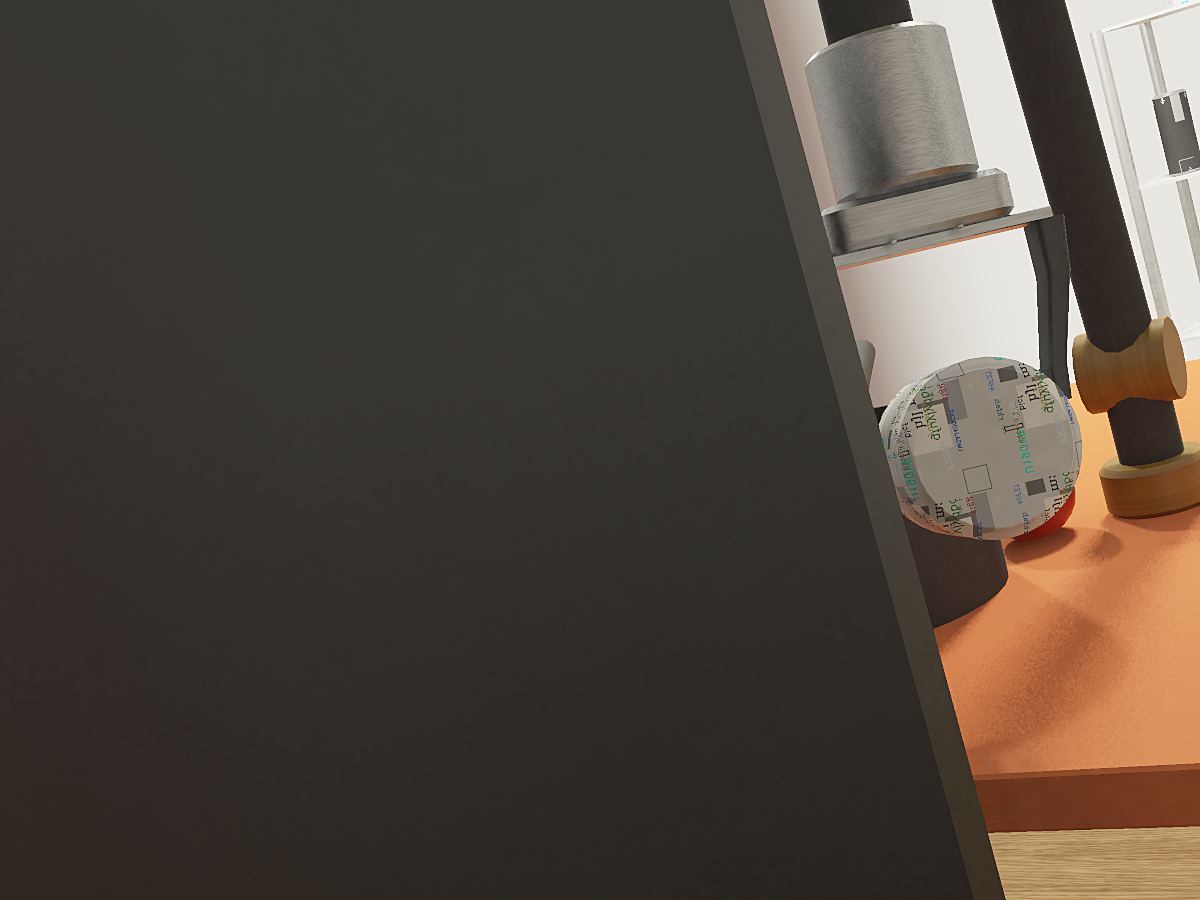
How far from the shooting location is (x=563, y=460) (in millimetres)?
441

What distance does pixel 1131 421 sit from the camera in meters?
1.075

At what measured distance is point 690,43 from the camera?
1.272ft

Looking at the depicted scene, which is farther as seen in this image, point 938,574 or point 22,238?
point 938,574

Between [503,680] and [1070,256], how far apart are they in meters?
0.710

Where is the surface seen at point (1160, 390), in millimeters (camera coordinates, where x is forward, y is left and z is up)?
(1059, -377, 40)

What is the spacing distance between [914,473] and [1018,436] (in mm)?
52

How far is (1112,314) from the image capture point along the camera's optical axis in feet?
3.468

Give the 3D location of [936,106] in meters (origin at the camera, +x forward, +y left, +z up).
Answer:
(0.764, -0.163, 0.167)

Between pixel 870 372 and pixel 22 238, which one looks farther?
pixel 870 372

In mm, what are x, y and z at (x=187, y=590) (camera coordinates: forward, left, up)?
(534, 140, -48)

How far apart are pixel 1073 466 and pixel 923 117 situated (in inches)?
7.19

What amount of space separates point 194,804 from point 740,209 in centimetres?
31.0

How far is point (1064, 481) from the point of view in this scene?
745mm

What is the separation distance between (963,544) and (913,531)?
0.041 meters

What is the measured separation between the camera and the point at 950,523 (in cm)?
74.8

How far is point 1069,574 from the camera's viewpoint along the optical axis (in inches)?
39.53

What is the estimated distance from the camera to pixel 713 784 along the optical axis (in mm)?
445

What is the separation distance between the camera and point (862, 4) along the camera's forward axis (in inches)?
30.61

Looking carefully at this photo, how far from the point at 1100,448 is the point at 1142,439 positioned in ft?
0.810

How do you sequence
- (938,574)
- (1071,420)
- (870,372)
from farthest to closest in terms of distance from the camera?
(870,372), (938,574), (1071,420)

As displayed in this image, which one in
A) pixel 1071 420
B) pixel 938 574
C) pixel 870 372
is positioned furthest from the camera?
pixel 870 372

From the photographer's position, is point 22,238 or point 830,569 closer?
point 830,569
